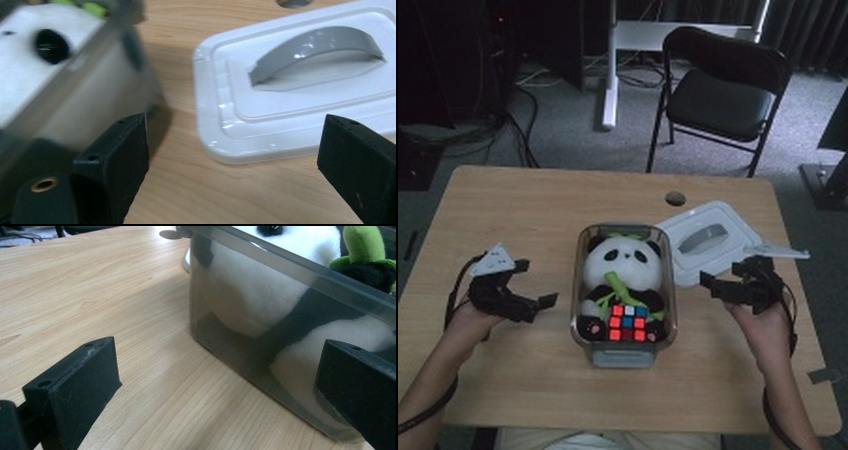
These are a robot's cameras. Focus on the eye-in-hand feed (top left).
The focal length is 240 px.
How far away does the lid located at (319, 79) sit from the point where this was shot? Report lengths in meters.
Roughly 0.225 meters
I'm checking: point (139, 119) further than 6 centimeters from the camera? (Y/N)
Y
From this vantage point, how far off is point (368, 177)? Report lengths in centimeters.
Roughly 7.1 centimeters
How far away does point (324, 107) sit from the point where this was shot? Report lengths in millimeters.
Roughly 208 millimeters
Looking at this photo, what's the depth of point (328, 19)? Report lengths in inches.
Roughly 10.9 inches
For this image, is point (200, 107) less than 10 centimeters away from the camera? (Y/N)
N
